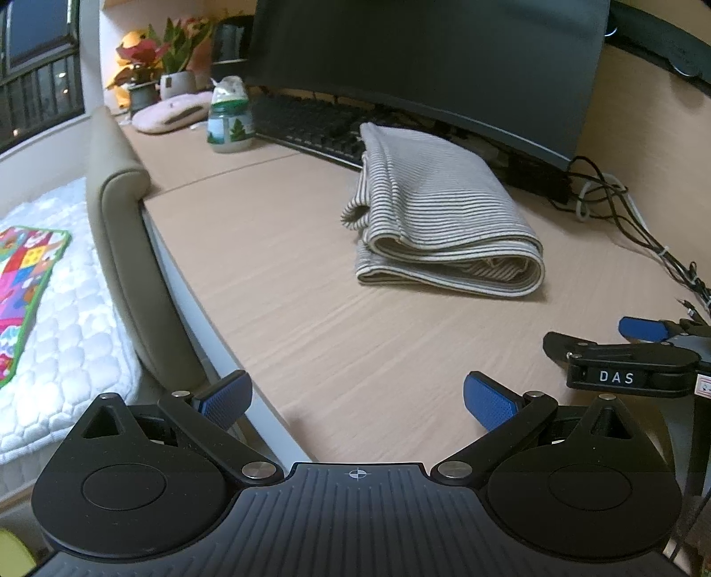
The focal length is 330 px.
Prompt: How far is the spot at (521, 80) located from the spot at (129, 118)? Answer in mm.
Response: 1011 mm

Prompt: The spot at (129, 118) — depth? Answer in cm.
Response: 72.0 cm

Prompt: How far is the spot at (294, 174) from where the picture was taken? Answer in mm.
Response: 411 mm

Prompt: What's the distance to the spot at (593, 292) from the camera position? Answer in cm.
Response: 29.0 cm

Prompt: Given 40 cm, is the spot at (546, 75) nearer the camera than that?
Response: Yes

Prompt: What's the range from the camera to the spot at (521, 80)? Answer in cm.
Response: 28.0 cm

